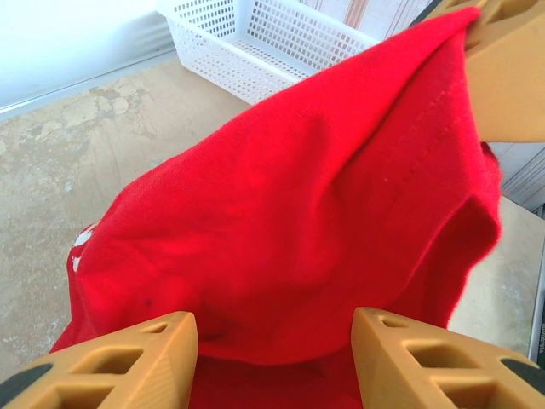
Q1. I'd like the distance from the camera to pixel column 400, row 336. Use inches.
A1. approximately 2.8 inches

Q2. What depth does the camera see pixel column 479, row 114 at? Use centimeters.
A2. approximately 7.8 centimeters

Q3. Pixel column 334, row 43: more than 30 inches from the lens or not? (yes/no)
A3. no

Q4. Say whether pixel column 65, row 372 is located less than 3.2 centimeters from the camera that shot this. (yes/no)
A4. no

